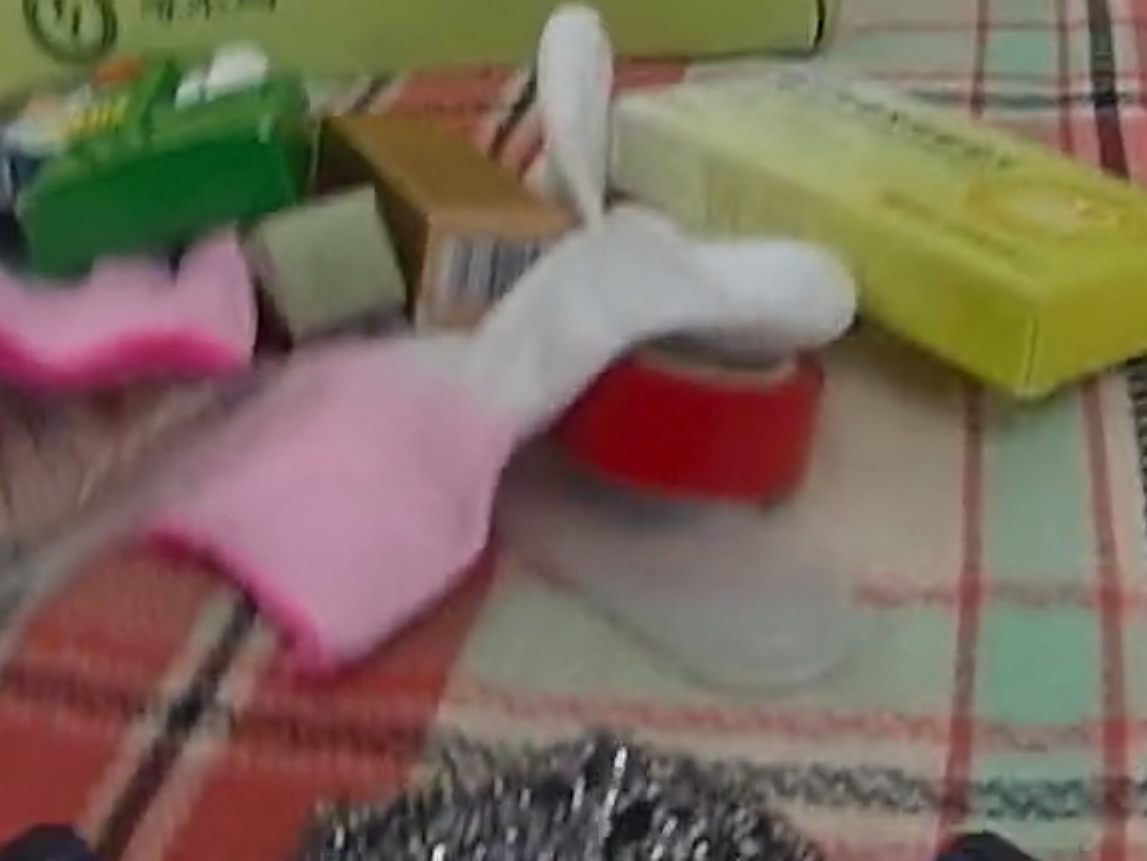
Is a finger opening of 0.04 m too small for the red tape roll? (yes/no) No
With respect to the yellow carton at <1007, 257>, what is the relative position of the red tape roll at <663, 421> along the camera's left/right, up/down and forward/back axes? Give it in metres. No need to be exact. Left by 0.06 m, down by 0.03 m, back by 0.01 m
